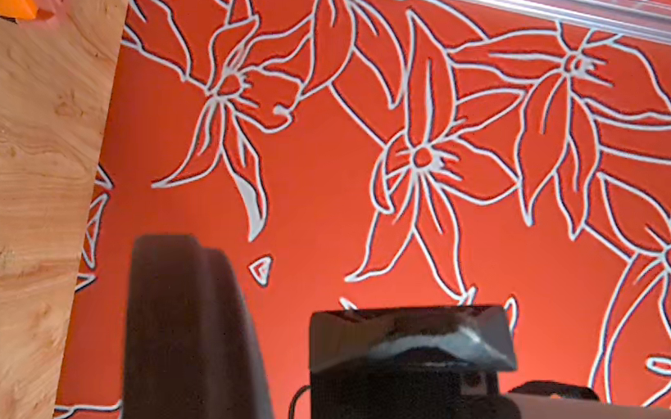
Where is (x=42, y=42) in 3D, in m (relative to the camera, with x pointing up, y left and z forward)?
(0.146, 0.273, 0.479)

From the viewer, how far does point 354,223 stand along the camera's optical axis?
853 millimetres

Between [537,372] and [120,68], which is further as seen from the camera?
[537,372]

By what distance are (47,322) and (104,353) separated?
19.7 cm

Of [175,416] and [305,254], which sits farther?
[305,254]

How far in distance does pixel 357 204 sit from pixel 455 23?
282mm

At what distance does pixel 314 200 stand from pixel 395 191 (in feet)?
0.393

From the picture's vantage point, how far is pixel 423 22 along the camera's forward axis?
34.43 inches

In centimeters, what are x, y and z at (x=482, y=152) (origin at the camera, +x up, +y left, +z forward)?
(7.4, -20.3, 88.2)

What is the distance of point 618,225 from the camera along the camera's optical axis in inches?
35.77

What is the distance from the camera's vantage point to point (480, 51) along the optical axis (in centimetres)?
88.5

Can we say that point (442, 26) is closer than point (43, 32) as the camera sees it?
No

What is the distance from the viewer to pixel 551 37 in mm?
900

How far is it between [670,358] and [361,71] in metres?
0.598

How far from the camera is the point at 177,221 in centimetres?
81.6

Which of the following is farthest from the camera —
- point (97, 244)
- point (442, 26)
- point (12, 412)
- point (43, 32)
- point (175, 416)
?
point (442, 26)

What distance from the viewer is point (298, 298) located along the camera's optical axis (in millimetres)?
838

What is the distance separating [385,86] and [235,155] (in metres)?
0.240

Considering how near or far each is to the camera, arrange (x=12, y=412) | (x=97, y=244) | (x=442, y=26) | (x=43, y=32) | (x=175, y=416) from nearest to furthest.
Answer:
(x=175, y=416) < (x=43, y=32) < (x=12, y=412) < (x=97, y=244) < (x=442, y=26)

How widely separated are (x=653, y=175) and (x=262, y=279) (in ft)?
1.907

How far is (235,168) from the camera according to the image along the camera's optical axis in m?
0.830

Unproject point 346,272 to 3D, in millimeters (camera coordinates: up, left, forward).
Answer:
(-90, -11, 849)

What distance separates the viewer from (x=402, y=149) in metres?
0.866
